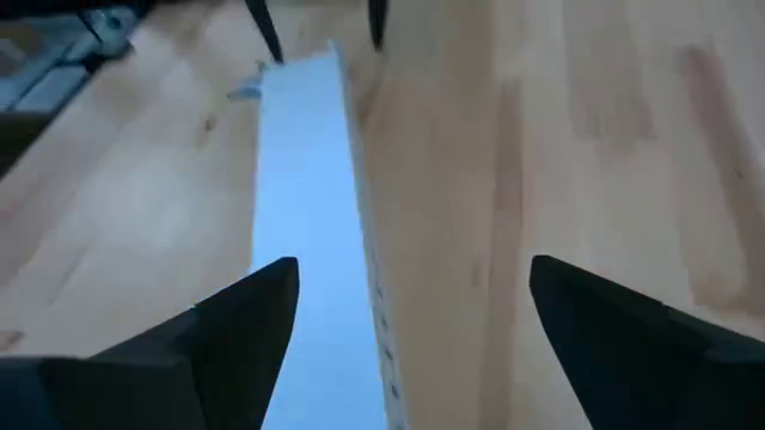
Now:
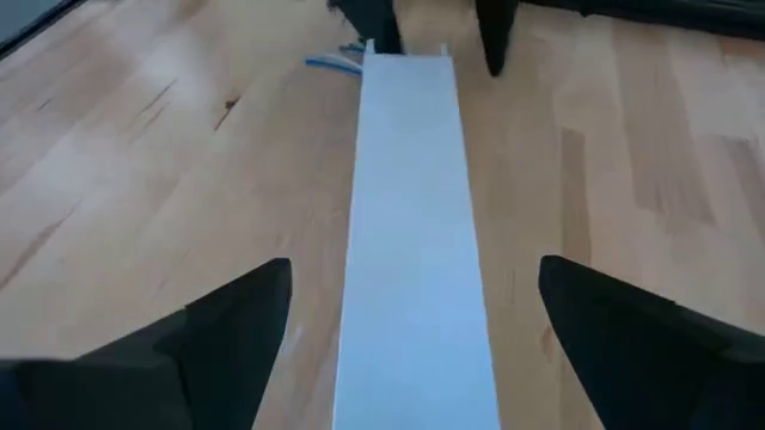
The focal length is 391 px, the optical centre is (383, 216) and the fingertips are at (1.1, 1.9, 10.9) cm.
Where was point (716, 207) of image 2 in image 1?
[660, 122]
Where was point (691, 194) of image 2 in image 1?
[634, 114]
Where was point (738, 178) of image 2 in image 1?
[686, 88]
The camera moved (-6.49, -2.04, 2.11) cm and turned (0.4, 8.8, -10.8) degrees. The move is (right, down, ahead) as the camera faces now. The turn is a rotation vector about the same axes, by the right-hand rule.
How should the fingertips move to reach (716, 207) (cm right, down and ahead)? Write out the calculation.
Match in image 1: (660, 122)
Lens distortion: small
With the camera's turn undone = (660, 122) rotated by (-0.4, -8.8, 10.8) degrees = (589, 177)
Shift in x = 589 - 716 = -127 px
Pixels from centre = 589 - 383 = 206 px
Depth = (focal length × move right - pixels from centre × move ahead) / shift = (391 × (-6.49) - 206 × 2.11) / (-127) = (-2537.59 - 434.66) / (-127) = -2972.25 / (-127) = 23.4 cm
Right of the camera ≈ 20.2 cm
Down from the camera ≈ -0.6 cm
Offset = (right, down, depth) - fingertips = (20.2, -0.6, 23.4) - (1.1, 1.9, 10.9) = (19.1, -2.5, 12.5) cm
Between the fingers? no
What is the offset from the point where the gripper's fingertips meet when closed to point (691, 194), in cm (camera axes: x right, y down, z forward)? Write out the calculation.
Match in image 1: (634, 114)
Lens distortion: small
With the camera's turn undone = (634, 114) rotated by (-0.4, -8.8, 10.8) degrees = (569, 165)
Shift in x = 569 - 691 = -122 px
Pixels from centre = 569 - 383 = 186 px
Depth = (focal length × move right - pixels from centre × move ahead) / shift = (391 × (-6.49) - 186 × 2.11) / (-122) = (-2537.59 - 392.46) / (-122) = -2930.05 / (-122) = 24.0 cm
Right of the camera ≈ 19.2 cm
Down from the camera ≈ -1.4 cm
Offset = (right, down, depth) - fingertips = (19.2, -1.4, 24.0) - (1.1, 1.9, 10.9) = (18.1, -3.3, 13.1) cm
Between the fingers? no
